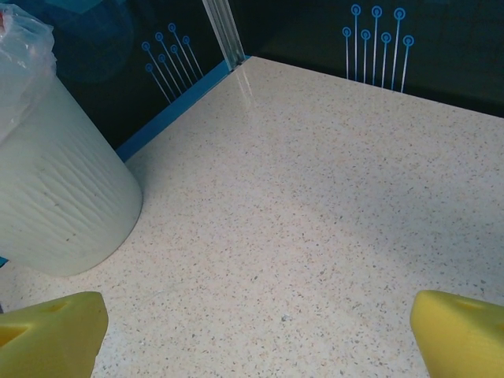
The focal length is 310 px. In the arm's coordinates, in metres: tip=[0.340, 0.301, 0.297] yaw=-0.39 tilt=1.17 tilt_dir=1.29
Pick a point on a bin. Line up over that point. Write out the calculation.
Bin: pixel (55, 198)
Spot straight below the gripper: below the image
Offset right in the image ~ -0.294 m
Offset up in the image ~ 0.209 m
Image right, in the arm's axes = (cos(yaw), sin(yaw)) = (cos(-0.39), sin(-0.39)) = (0.925, -0.380)
Image up, in the arm's axes = (-sin(yaw), cos(yaw)) = (0.380, 0.925)
Move = offset right * image right + offset up * image up = -0.294 * (0.925, -0.380) + 0.209 * (0.380, 0.925) = (-0.193, 0.305) m
Goal = tip + move = (0.340, 0.301) + (-0.193, 0.305) = (0.147, 0.606) m
Length of the move = sqrt((-0.193)**2 + 0.305**2) = 0.361 m
Lined up to begin with (within 0.02 m)? 0.361 >= 0.02, so no
